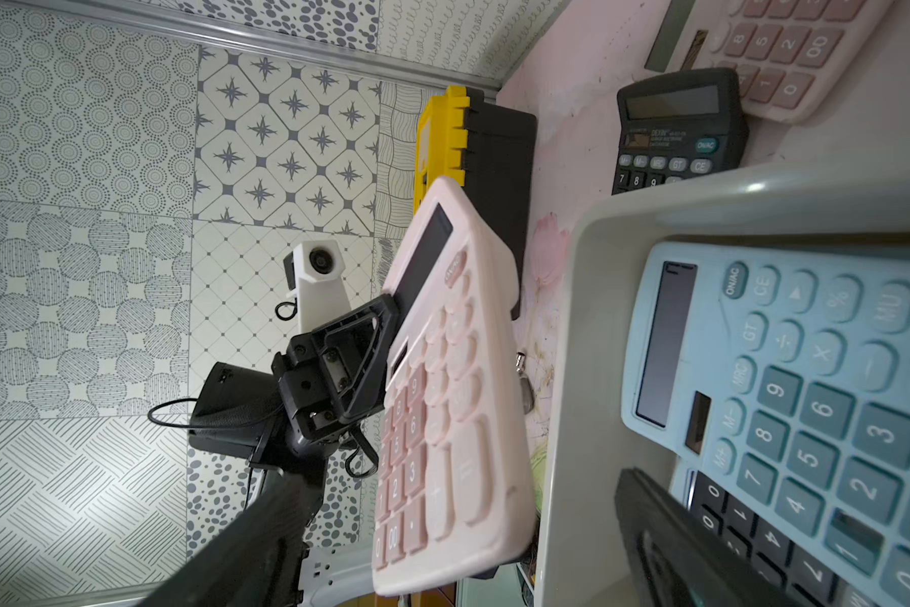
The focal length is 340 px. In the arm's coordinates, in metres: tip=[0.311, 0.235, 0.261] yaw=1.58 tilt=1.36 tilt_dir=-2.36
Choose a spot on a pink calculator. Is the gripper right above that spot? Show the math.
Pink calculator: pixel (456, 507)
Spot straight below the gripper: (461, 490)
Error right in the picture ≈ -0.003 m
Error up in the picture ≈ -0.004 m
Picture right, in the arm's axes = (cos(yaw), sin(yaw)) = (cos(1.58), sin(1.58)) = (-0.009, 1.000)
Picture up, in the arm's axes = (-sin(yaw), cos(yaw)) = (-1.000, -0.009)
Move = error right × picture right + error up × picture up = -0.003 × (-0.009, 1.000) + (-0.004) × (-1.000, -0.009) = (0.004, -0.003) m
Goal = tip + move = (0.311, 0.235) + (0.004, -0.003) = (0.315, 0.232) m
Distance to move = √(0.004² + (-0.003)²) = 0.005 m
Lined up (within 0.02 m)? 0.005 < 0.02, so yes
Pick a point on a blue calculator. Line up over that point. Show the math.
Blue calculator: pixel (786, 363)
Spot straight below the gripper: (461, 490)
Error right in the picture ≈ -0.006 m (as if seen from straight overhead; perspective puts the point's pixel right of the landing spot)
Error up in the picture ≈ 0.041 m
Picture right, in the arm's axes = (cos(yaw), sin(yaw)) = (cos(1.58), sin(1.58)) = (-0.009, 1.000)
Picture up, in the arm's axes = (-sin(yaw), cos(yaw)) = (-1.000, -0.009)
Move = error right × picture right + error up × picture up = -0.006 × (-0.009, 1.000) + 0.041 × (-1.000, -0.009) = (-0.041, -0.006) m
Goal = tip + move = (0.311, 0.235) + (-0.041, -0.006) = (0.270, 0.229) m
Distance to move = √((-0.041)² + (-0.006)²) = 0.041 m
Lined up before moving (within 0.02 m)? 0.041 ≥ 0.02, so no
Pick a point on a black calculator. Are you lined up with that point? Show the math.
Black calculator: pixel (682, 117)
Spot straight below the gripper: (461, 490)
Error right in the picture ≈ -0.058 m (as if seen from straight overhead; perspective puts the point's pixel right of the landing spot)
Error up in the picture ≈ 0.236 m
Picture right, in the arm's axes = (cos(yaw), sin(yaw)) = (cos(1.58), sin(1.58)) = (-0.009, 1.000)
Picture up, in the arm's axes = (-sin(yaw), cos(yaw)) = (-1.000, -0.009)
Move = error right × picture right + error up × picture up = -0.058 × (-0.009, 1.000) + 0.236 × (-1.000, -0.009) = (-0.235, -0.060) m
Goal = tip + move = (0.311, 0.235) + (-0.235, -0.060) = (0.076, 0.175) m
Distance to move = √((-0.235)² + (-0.060)²) = 0.243 m
Lined up (within 0.02 m)? 0.243 ≥ 0.02, so no
